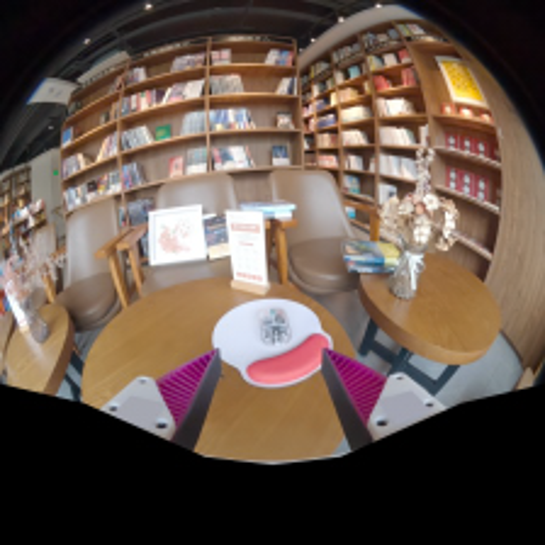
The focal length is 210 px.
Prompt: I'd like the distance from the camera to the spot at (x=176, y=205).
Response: Around 102.7 centimeters.

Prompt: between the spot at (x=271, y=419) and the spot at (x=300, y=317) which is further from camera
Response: The spot at (x=300, y=317) is farther.

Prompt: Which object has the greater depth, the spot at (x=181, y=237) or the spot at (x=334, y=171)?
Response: The more distant is the spot at (x=334, y=171).

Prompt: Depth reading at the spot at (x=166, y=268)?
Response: It's 93.8 centimeters away.

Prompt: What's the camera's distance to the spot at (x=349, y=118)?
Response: It's 218.3 centimeters away.

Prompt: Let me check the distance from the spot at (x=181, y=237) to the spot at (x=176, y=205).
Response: Straight line: 19.3 centimeters.

